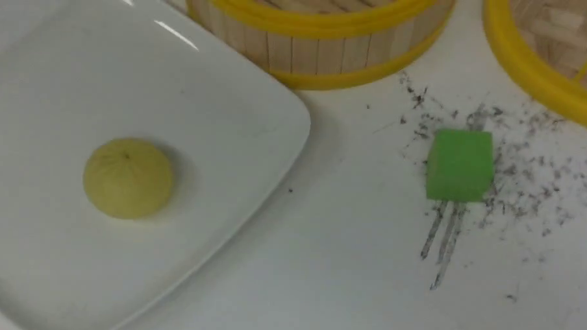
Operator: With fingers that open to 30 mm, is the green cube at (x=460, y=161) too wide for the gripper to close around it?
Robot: Yes.
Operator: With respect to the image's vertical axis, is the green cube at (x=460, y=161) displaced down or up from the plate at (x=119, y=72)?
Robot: Down.
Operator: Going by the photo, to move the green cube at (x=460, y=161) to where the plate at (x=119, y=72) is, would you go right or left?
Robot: Left.
